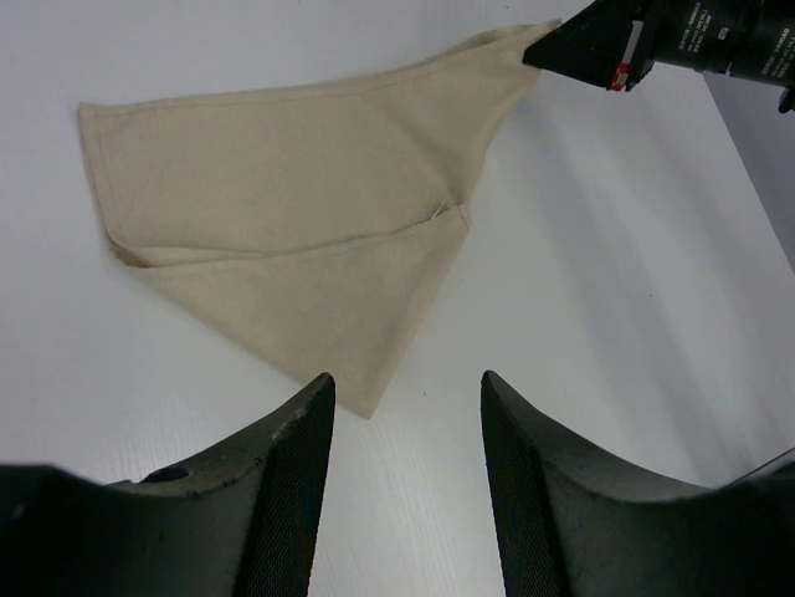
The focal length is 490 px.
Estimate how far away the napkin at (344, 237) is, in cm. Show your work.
Real span ≈ 32.0 cm
Opposite edges: (317, 83), (375, 407)
Span in the image = √((375 − 317)² + (407 − 83)²) = 329 px
Distance = focal length × real span ÷ span in the image = 490 × 32.0 ÷ 329 = 47.7 cm
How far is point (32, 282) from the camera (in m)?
0.373
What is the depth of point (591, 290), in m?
0.540
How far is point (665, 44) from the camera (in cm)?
35.2
